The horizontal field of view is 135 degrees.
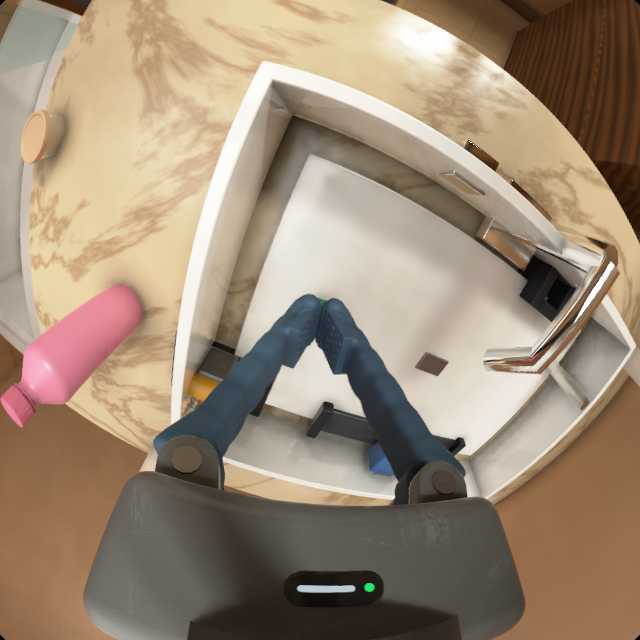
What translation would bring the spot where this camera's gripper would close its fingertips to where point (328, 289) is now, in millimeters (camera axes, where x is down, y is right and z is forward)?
(-27, 9, 74)

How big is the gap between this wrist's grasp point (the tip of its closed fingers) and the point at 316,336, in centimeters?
1.3

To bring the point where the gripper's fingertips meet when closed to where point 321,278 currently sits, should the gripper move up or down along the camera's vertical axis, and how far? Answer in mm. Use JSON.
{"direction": "up", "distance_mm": 36}

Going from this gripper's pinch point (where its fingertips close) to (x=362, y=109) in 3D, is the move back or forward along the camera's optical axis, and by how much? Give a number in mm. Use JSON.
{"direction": "back", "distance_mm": 61}

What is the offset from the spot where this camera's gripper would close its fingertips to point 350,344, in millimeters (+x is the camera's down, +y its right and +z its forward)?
(14, 17, -38)

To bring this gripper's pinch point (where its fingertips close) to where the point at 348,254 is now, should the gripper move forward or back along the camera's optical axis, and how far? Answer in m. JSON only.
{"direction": "forward", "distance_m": 0.058}

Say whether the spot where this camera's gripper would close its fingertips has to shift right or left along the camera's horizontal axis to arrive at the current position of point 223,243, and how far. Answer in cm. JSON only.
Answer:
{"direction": "left", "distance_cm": 7.0}

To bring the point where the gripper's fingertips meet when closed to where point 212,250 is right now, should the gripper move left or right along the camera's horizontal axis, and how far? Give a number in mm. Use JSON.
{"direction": "left", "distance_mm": 70}

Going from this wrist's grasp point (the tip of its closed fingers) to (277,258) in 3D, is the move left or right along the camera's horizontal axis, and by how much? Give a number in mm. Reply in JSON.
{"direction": "left", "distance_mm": 37}

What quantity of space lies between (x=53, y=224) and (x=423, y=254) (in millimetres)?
467

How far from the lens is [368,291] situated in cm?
25.0

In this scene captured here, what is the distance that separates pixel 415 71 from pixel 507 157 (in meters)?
0.120

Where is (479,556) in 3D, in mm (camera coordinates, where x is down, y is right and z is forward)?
(55, 37, 38)

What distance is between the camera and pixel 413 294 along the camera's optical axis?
250 mm

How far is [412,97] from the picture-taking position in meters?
0.172

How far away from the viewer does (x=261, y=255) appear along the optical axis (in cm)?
25.0

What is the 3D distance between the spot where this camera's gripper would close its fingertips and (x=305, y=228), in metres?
0.092

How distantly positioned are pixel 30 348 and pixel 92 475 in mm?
2049

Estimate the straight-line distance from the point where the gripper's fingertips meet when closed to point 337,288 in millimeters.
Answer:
80

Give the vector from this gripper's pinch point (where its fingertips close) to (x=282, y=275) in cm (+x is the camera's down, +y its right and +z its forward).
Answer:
(-3.9, -3.3, 6.9)
